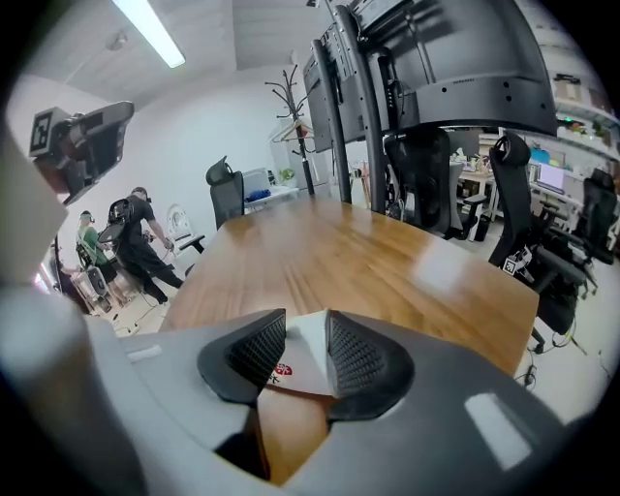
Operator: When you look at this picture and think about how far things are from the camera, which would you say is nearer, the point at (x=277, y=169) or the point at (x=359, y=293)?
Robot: It's the point at (x=359, y=293).
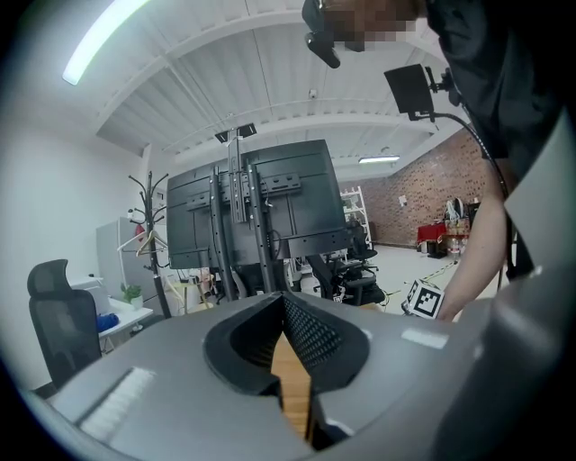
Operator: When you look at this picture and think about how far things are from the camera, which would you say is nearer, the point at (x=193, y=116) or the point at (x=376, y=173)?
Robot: It's the point at (x=193, y=116).
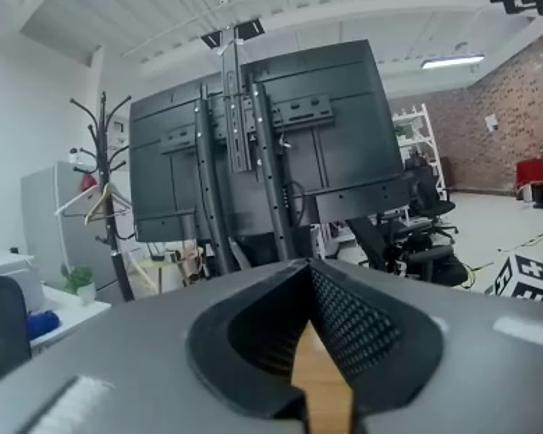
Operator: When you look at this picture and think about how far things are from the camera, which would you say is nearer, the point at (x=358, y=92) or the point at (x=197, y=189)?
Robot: It's the point at (x=358, y=92).
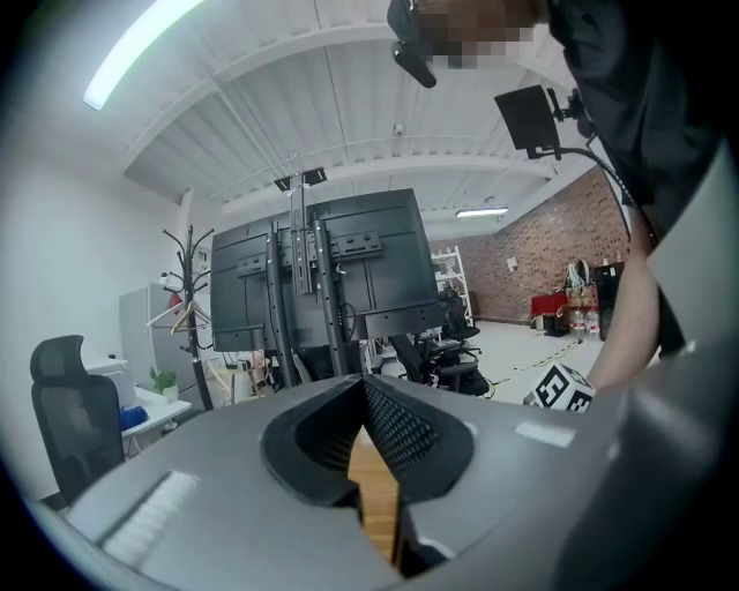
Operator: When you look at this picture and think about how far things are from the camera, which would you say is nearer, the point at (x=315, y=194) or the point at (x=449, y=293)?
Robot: It's the point at (x=315, y=194).
